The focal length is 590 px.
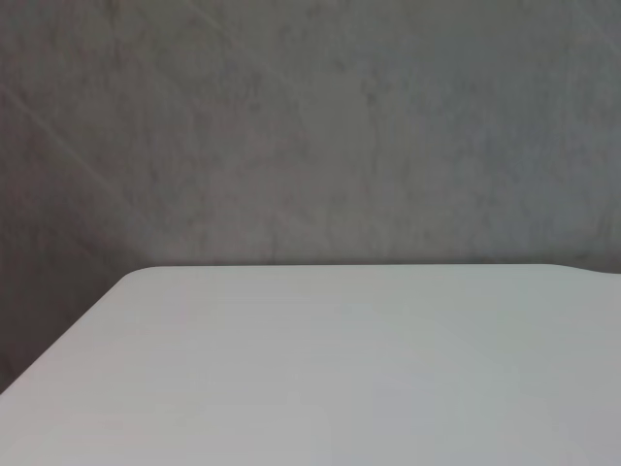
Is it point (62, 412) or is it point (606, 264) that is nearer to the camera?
point (62, 412)

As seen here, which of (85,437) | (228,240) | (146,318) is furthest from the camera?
(228,240)

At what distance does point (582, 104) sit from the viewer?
1.594 feet

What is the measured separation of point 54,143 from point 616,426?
487 millimetres

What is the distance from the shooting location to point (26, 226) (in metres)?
0.570

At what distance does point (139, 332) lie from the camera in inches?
17.50

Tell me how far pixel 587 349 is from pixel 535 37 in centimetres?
24.7

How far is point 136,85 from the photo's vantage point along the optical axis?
515 millimetres

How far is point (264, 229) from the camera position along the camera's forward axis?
55.5 cm

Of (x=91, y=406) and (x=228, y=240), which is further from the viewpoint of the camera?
(x=228, y=240)

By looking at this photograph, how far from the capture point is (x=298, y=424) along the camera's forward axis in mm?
331

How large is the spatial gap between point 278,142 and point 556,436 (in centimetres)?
32.2

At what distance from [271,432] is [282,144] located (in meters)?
0.274

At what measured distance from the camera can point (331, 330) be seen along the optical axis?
0.432 meters

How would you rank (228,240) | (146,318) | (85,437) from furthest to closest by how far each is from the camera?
(228,240) → (146,318) → (85,437)

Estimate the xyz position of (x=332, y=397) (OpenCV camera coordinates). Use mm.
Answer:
(17, 97, 354)

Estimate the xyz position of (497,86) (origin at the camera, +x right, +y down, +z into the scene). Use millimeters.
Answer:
(159, -123, 491)

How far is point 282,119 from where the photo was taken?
0.516 metres

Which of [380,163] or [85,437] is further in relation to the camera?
[380,163]

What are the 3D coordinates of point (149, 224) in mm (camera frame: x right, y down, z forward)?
(-145, -10, 559)

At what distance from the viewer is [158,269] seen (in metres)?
0.563

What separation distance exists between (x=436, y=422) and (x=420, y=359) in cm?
6.6

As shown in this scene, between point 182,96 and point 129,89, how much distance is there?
4.7 cm
